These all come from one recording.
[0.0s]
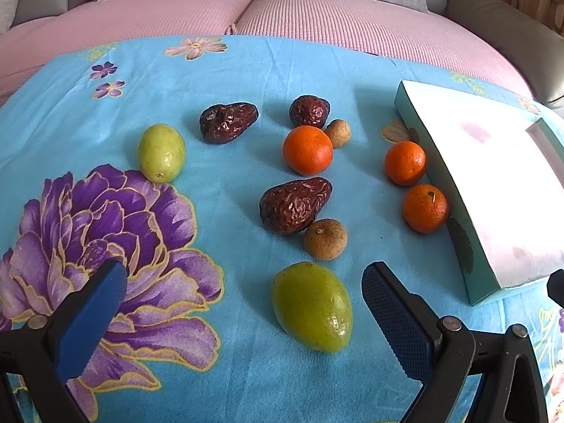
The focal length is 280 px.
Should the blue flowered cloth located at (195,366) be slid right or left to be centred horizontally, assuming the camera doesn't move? right
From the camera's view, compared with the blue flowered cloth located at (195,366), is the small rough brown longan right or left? right
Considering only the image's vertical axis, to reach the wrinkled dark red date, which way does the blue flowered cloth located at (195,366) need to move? up
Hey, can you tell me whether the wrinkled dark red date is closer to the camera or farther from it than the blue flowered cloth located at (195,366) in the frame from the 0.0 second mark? farther
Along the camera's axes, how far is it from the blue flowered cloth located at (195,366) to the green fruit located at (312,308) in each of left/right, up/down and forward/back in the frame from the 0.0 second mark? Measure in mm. right 57 mm; up 37 mm; back 2 mm
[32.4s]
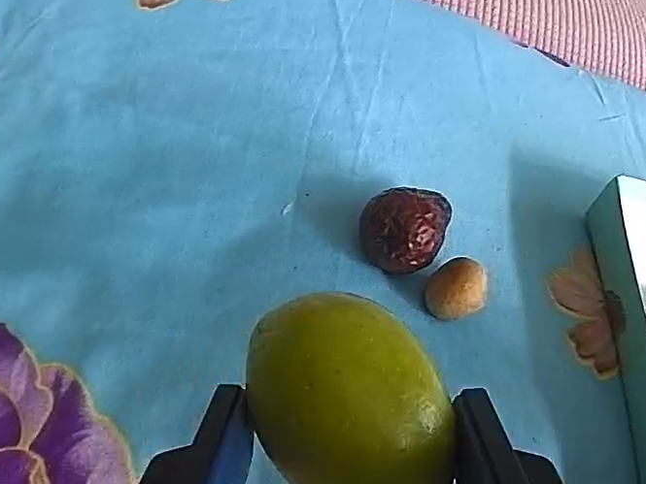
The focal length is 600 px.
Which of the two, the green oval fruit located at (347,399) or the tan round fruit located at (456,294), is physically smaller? the tan round fruit
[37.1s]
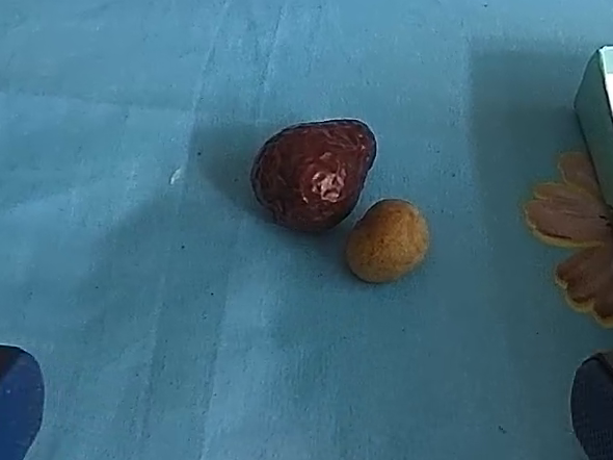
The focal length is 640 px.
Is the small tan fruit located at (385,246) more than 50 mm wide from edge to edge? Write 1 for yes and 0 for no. 0
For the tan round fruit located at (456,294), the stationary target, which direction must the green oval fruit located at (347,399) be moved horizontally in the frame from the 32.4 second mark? right
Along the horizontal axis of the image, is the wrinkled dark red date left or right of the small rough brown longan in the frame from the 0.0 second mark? left
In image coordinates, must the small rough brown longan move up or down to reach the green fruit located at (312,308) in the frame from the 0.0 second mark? down
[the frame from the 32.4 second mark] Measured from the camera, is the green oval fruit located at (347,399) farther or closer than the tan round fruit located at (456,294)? closer
